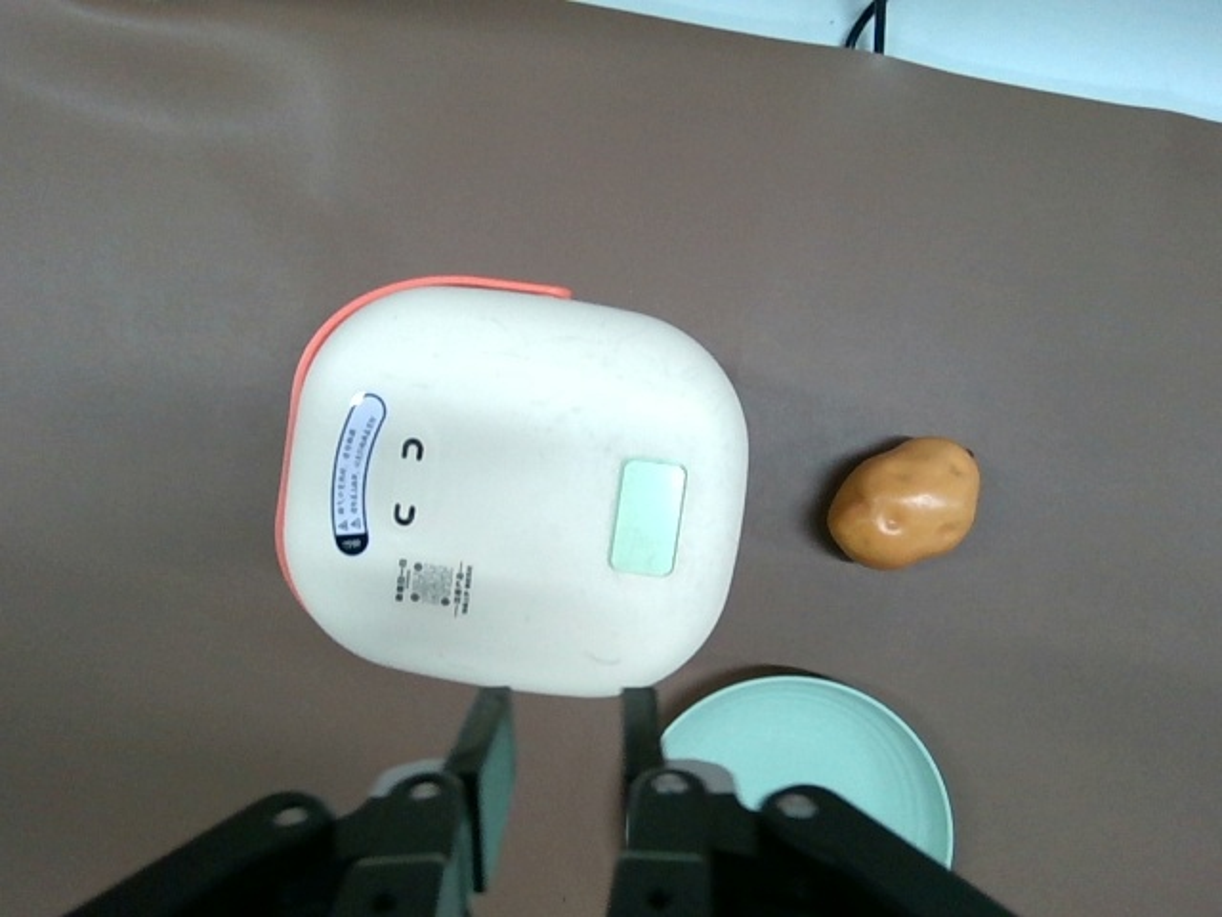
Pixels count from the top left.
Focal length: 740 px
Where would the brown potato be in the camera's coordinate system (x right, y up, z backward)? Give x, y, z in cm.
(15.8, -2.9, -41.1)
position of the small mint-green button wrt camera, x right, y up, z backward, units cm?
(1.3, -1.1, -28.6)
